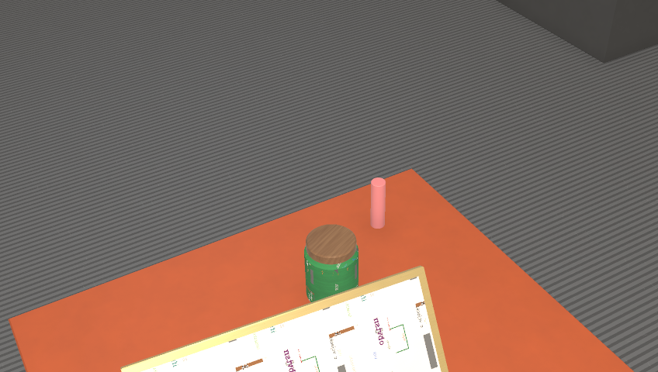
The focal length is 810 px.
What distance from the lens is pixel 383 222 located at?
1236mm

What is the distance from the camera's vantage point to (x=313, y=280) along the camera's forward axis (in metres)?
1.080

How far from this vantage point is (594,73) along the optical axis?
276.3 centimetres

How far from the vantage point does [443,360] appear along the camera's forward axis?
91.7cm

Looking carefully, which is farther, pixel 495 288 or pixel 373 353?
pixel 495 288

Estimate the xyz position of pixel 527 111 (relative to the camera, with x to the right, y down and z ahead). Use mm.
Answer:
(629, -235, 2584)

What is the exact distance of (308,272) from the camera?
1.081 meters

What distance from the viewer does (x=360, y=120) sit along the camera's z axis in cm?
256.7

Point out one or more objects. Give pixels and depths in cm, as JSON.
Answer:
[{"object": "cylinder", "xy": [378, 202], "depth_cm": 120.6}, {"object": "jar", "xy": [330, 261], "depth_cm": 104.9}]

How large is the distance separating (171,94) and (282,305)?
1.731 metres

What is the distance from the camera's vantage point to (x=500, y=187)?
228.6 cm

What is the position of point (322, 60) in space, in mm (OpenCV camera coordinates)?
(-23, -442, 2872)

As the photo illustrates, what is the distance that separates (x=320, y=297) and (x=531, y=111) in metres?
1.675

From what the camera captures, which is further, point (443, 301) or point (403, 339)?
point (443, 301)

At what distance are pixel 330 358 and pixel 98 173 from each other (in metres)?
1.667

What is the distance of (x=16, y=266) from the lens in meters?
2.075

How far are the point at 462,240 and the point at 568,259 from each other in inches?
36.81

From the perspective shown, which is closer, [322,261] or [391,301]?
[391,301]
